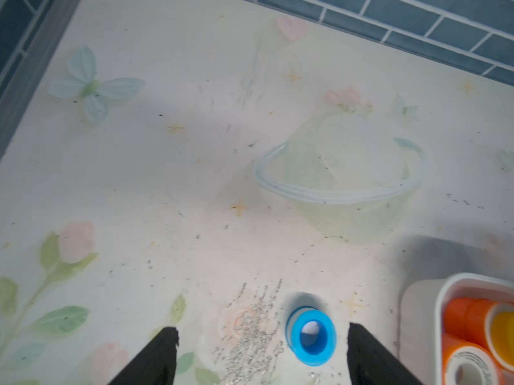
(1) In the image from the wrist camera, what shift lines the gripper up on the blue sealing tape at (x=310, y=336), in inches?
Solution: Move 2.3 inches to the right and 6.4 inches down to align with the blue sealing tape at (x=310, y=336).
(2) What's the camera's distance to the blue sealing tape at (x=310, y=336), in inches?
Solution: The camera is 10.3 inches from the blue sealing tape at (x=310, y=336).
